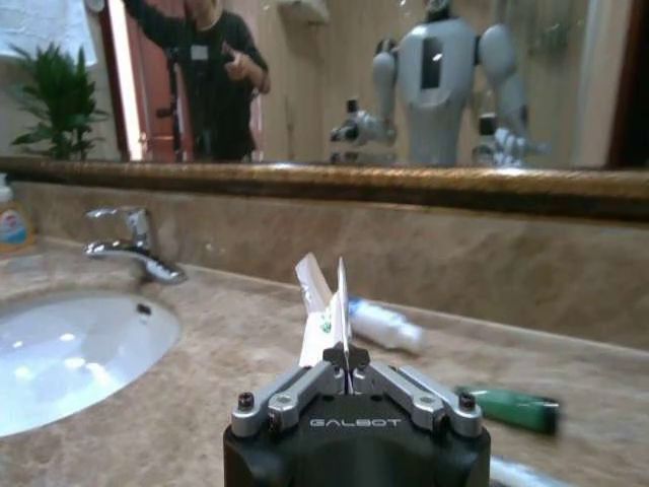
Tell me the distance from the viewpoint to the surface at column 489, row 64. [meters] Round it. 1.14 m
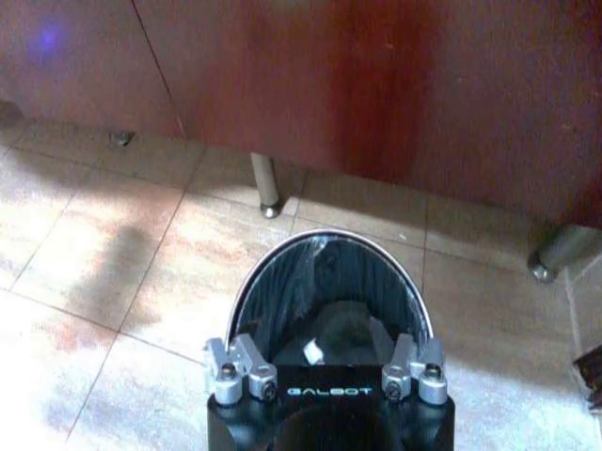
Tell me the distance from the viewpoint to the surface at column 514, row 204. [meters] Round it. 0.48 m
